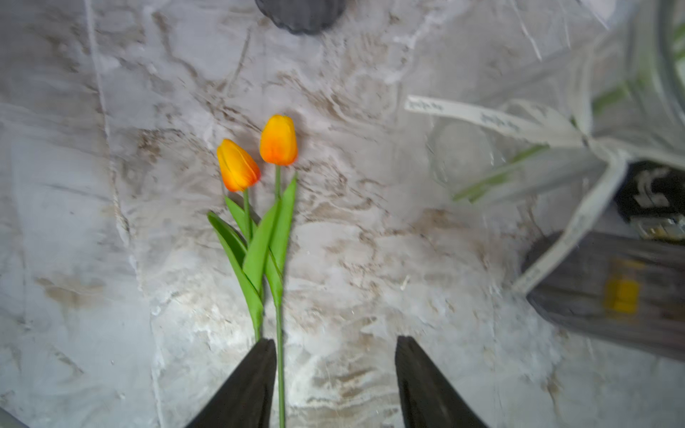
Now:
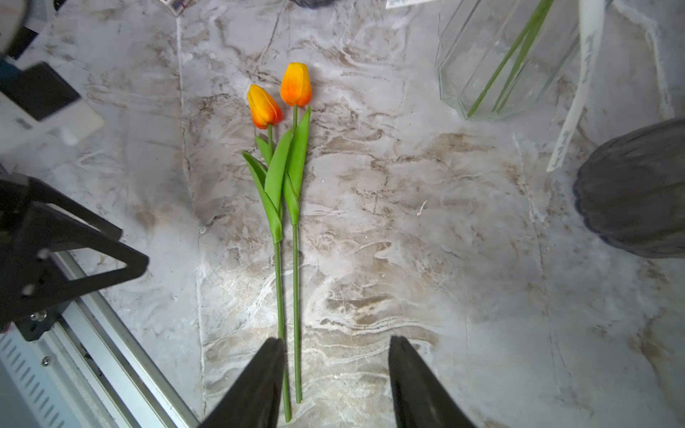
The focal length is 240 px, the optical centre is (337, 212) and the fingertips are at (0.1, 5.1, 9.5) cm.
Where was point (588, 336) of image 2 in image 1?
[518, 383]
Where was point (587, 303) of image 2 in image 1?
[519, 358]
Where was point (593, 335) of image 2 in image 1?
[521, 382]
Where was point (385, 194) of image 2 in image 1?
[372, 268]
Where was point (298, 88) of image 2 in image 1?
[284, 151]
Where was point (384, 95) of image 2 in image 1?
[374, 160]
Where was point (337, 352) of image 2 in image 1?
[323, 427]
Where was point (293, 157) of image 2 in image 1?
[277, 231]
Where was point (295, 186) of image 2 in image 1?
[279, 263]
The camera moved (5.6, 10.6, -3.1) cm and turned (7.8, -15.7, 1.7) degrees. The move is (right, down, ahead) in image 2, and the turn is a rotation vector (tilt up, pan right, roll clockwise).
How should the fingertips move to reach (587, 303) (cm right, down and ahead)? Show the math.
In image 1: (519, 358)
Lens distortion: small
Corrected for the turn = (519, 358) rotated by (-7.8, 15.7, -1.7) degrees = (700, 463)
Disparity in y = 463 - 303 = 160 px
Pixels from centre = 463 - 212 = 251 px
Depth = (focal length * move down - pixels from centre * move ahead) / disparity = (240 * 10.6 - 251 * (-3.1)) / 160 = (2544 - (-778.1)) / 160 = 3322.1 / 160 = 20.8 cm
Right of the camera ~ 21.7 cm
Down from the camera ~ 7.3 cm
From the fingertips = (right, down, depth) - fingertips = (21.7, 7.3, 20.8) - (0.1, 5.1, 9.5) = (21.6, 2.2, 11.3) cm
Between the fingers? no
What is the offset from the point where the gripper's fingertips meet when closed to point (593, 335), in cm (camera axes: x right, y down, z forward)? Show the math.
In image 1: (521, 382)
Lens distortion: small
Corrected for the turn = (521, 382) rotated by (-7.8, 15.7, -1.7) degrees = (712, 505)
Disparity in y = 505 - 335 = 170 px
Pixels from centre = 505 - 212 = 293 px
Depth = (focal length * move down - pixels from centre * move ahead) / disparity = (240 * 10.6 - 293 * (-3.1)) / 170 = (2544 - (-908.3)) / 170 = 3452.3 / 170 = 20.3 cm
Right of the camera ~ 21.7 cm
Down from the camera ~ 9.7 cm
From the fingertips = (right, down, depth) - fingertips = (21.7, 9.7, 20.3) - (0.1, 5.1, 9.5) = (21.6, 4.6, 10.8) cm
Between the fingers? no
